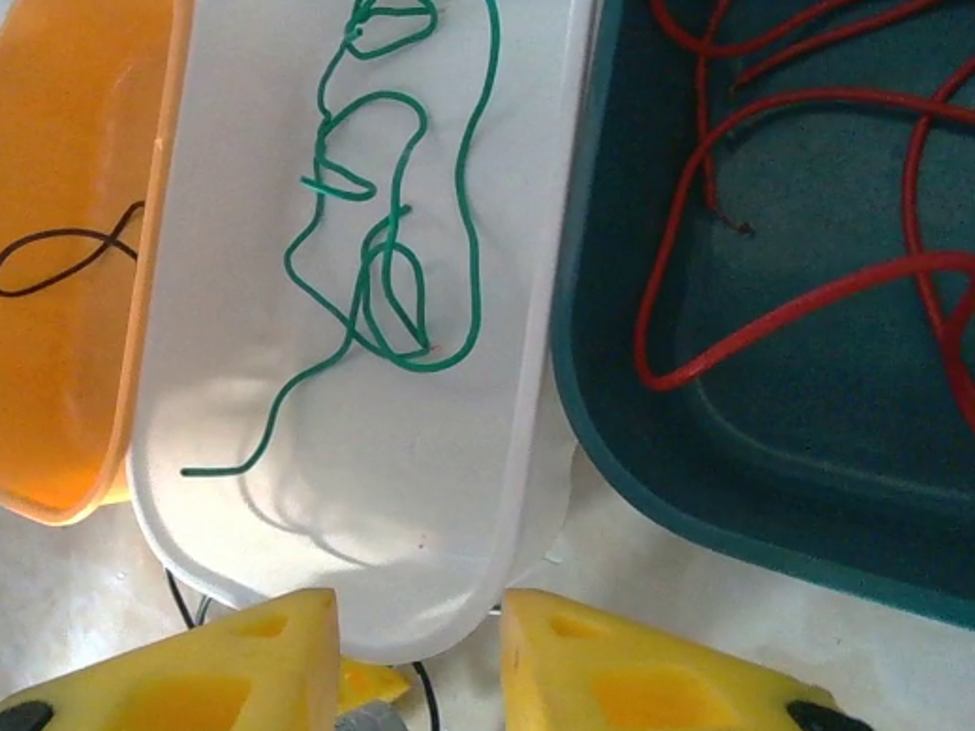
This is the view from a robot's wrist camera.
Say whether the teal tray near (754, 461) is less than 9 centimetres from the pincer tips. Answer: no
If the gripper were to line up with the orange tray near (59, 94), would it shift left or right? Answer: Left, that's it.
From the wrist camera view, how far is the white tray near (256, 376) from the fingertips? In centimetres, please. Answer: 23.3 centimetres away.
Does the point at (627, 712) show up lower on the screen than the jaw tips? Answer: Yes.
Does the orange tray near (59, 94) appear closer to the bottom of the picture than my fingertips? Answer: No.
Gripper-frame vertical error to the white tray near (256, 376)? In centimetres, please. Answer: Go 7.6 centimetres down.
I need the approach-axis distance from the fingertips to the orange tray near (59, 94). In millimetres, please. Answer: Roughly 347 millimetres ahead of the tips.
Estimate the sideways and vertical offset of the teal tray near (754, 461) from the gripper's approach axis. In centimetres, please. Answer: You'd move 9.5 centimetres right and 4.7 centimetres down.
